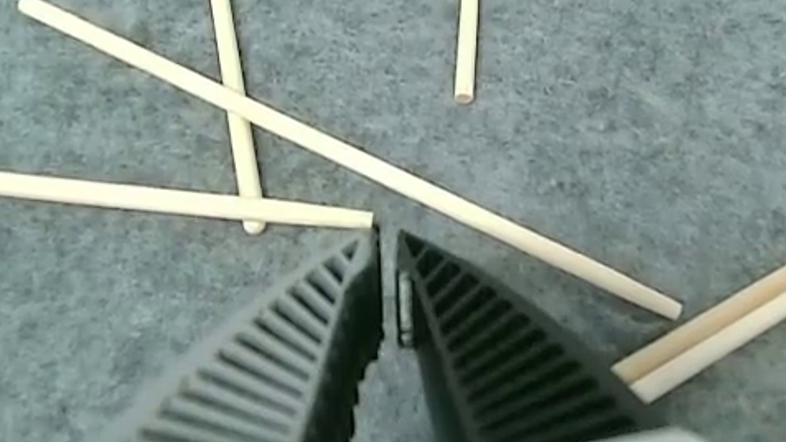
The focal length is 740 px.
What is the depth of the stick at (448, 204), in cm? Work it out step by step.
Physical size ~ 20.2 cm
Edges: (20, 2), (679, 313)
Size in pixels = sqrt((679 - 20)**2 + (313 - 2)**2) = 729 px
Distance from the camera = focal length * physical size / size in pixels = 740 * 20.2 / 729 = 20.5 cm
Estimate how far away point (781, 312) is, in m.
0.19
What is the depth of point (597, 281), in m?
0.19
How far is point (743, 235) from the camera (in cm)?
20.6
